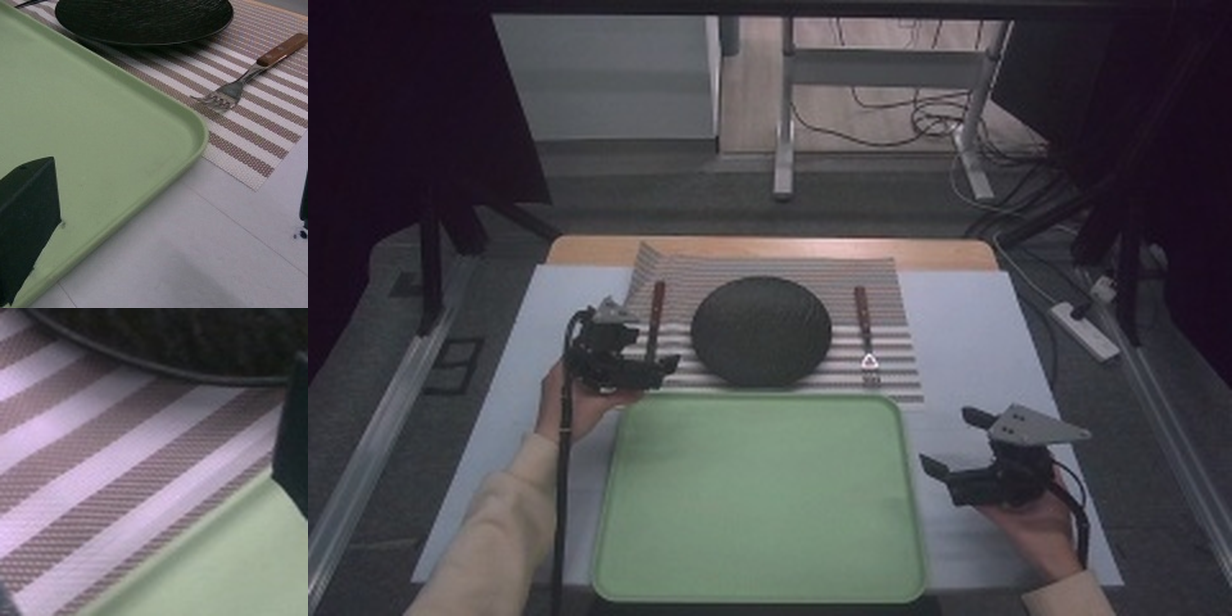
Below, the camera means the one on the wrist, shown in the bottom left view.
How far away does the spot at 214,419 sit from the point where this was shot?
It's roughly 20.2 cm from the lens.

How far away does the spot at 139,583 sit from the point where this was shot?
It's roughly 16.2 cm from the lens.

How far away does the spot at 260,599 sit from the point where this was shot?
It's roughly 17.3 cm from the lens.

